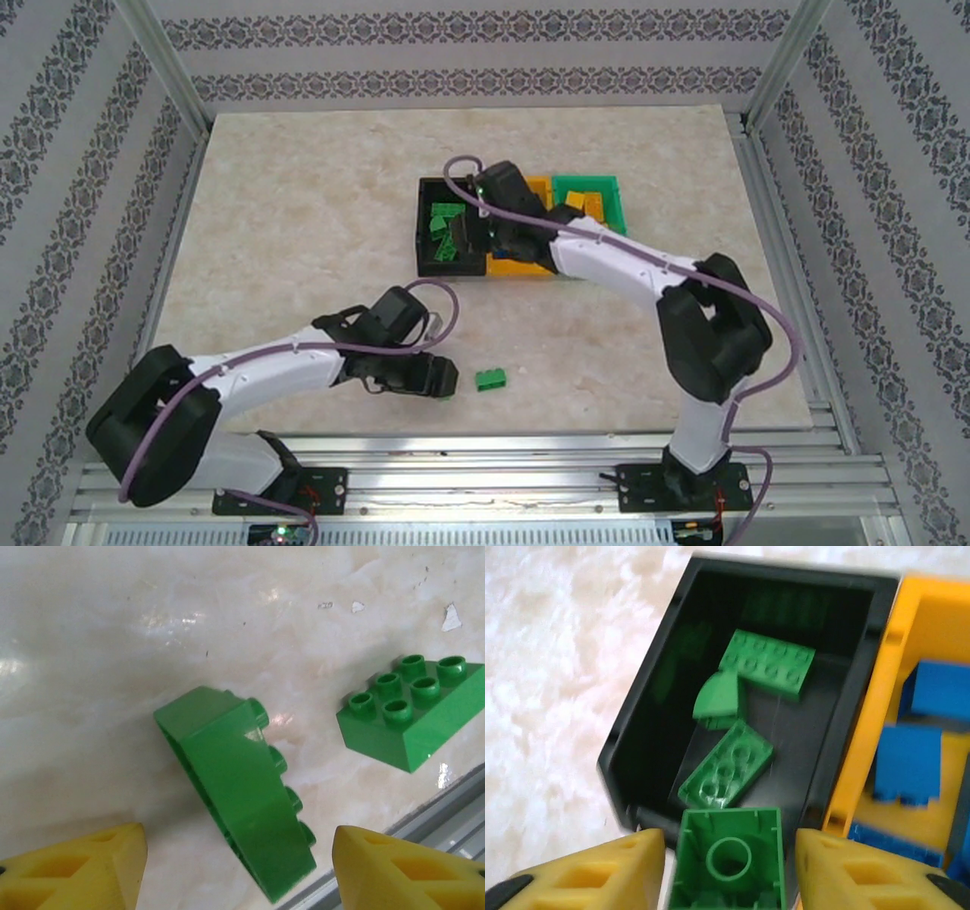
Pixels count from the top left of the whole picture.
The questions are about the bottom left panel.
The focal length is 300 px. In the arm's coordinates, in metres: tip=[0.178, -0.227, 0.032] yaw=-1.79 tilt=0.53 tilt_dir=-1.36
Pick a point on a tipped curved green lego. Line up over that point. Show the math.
Tipped curved green lego: at (227, 766)
Where the gripper would land: (240, 839)
Gap right in the picture ~ -0.010 m
Gap up in the picture ~ 0.030 m
Picture right, in the arm's axes = (cos(yaw), sin(yaw)) = (cos(-1.79), sin(-1.79)) = (-0.217, -0.976)
Picture up, in the arm's axes = (-sin(yaw), cos(yaw)) = (0.976, -0.217)
Move = gap right * picture right + gap up * picture up = -0.010 * (-0.217, -0.976) + 0.030 * (0.976, -0.217) = (0.031, 0.003) m
Goal = tip + move = (0.178, -0.227) + (0.031, 0.003) = (0.209, -0.224) m
Length of the move = sqrt(0.031**2 + 0.003**2) = 0.031 m
Already lined up (within 0.02 m)? 0.031 >= 0.02, so no
